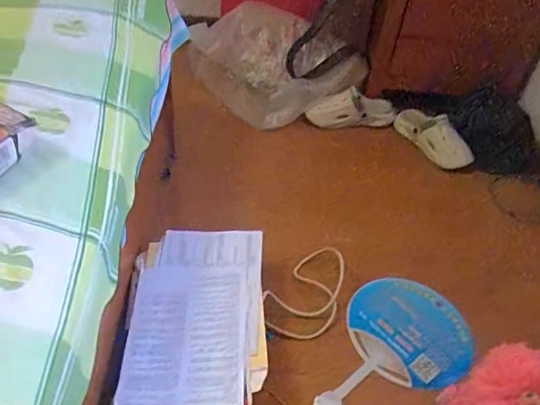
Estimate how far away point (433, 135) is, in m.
1.520
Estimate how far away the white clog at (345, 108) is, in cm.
165.2
